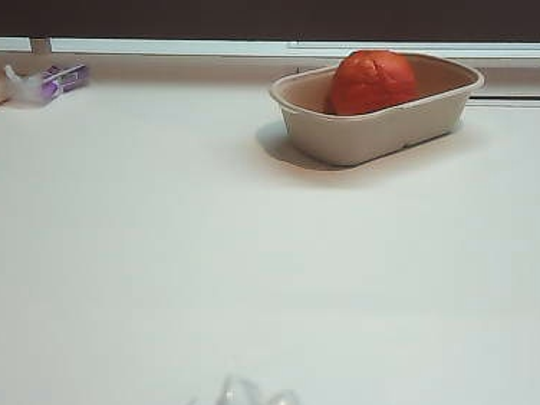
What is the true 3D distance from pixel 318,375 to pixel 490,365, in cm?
8.7 cm
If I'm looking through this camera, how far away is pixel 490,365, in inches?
13.0 in
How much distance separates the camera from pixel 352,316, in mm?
362 mm
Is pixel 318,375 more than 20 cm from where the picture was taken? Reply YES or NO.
YES
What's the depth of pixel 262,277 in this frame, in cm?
39.4 cm
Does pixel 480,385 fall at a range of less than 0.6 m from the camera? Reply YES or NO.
YES
